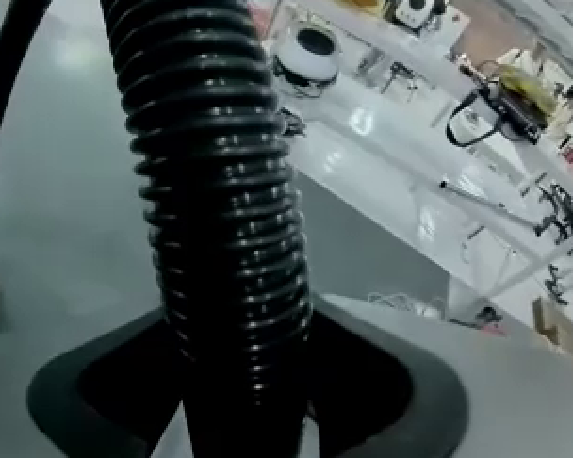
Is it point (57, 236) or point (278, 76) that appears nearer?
point (57, 236)

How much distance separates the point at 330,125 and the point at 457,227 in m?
1.41

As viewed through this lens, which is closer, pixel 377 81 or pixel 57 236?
pixel 57 236

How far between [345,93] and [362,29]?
49.1 cm

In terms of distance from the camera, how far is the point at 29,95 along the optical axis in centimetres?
92.5

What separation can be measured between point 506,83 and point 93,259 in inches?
63.34

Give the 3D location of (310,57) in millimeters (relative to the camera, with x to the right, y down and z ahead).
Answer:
(117, -708, 1057)

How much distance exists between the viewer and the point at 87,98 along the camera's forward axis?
3.521 ft

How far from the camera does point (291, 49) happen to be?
1.06 m

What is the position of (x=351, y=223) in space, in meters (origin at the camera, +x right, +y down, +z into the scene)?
(0.310, -0.022, 1.387)

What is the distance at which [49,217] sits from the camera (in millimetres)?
772

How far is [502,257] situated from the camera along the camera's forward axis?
207.7 cm

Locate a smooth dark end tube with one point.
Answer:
[12, 59]

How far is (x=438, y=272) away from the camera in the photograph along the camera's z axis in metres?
1.47

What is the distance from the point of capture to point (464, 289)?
1499 millimetres

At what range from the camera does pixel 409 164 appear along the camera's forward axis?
1213 mm

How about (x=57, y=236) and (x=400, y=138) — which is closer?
(x=57, y=236)

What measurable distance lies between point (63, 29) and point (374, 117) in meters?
2.08
